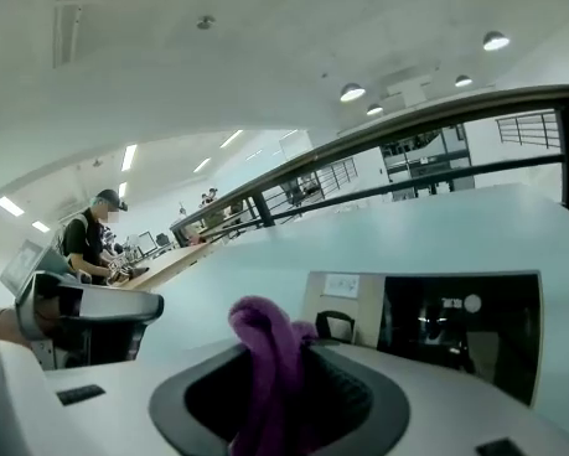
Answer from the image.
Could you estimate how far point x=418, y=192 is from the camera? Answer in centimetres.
619.6
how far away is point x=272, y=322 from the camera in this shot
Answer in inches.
3.5
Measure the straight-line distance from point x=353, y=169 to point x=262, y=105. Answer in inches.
179.4
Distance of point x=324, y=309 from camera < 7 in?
yes
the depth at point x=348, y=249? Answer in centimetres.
40.9
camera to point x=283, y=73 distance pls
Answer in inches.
131.7
